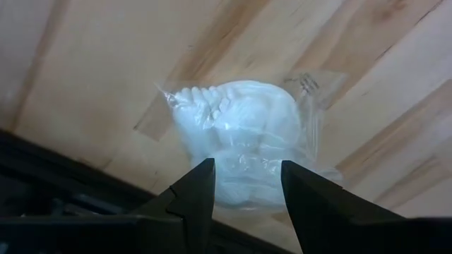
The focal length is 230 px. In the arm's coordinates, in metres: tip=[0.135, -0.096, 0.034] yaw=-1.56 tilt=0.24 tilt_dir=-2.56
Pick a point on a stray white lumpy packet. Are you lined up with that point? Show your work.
Stray white lumpy packet: pixel (241, 126)
Where the gripper would land: (241, 145)
Offset right in the image ≈ 0.000 m
Offset up in the image ≈ 0.011 m
Image right, in the arm's axes = (cos(yaw), sin(yaw)) = (cos(-1.56), sin(-1.56)) = (0.011, -1.000)
Image up, in the arm's axes = (-sin(yaw), cos(yaw)) = (1.000, 0.011)
Move = offset right × image right + offset up × image up = 0.000 × (0.011, -1.000) + 0.011 × (1.000, 0.011) = (0.011, 0.000) m
New position = tip + move = (0.135, -0.096) + (0.011, 0.000) = (0.146, -0.096) m
Length of the move = √(0.011² + 0.000²) = 0.011 m
Lined up (within 0.02 m)? 0.011 < 0.02, so yes
